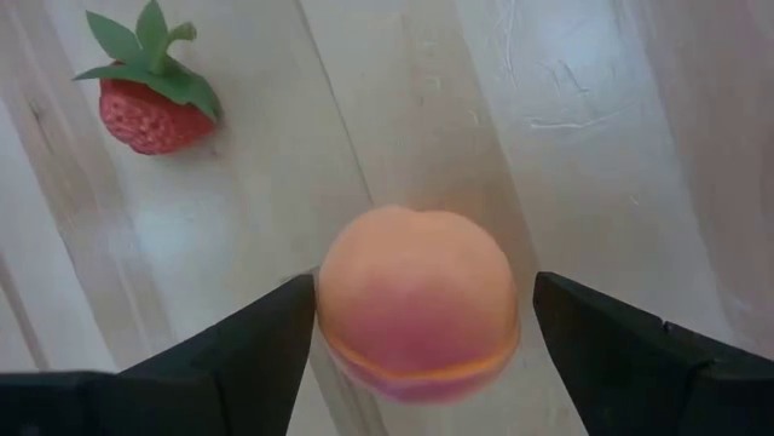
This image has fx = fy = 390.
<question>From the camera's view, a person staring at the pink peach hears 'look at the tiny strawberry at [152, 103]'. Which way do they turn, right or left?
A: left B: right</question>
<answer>A</answer>
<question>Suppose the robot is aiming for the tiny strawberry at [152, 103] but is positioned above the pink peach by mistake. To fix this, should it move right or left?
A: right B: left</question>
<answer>B</answer>
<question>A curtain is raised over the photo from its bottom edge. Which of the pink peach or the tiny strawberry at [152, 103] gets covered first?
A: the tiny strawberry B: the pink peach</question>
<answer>B</answer>
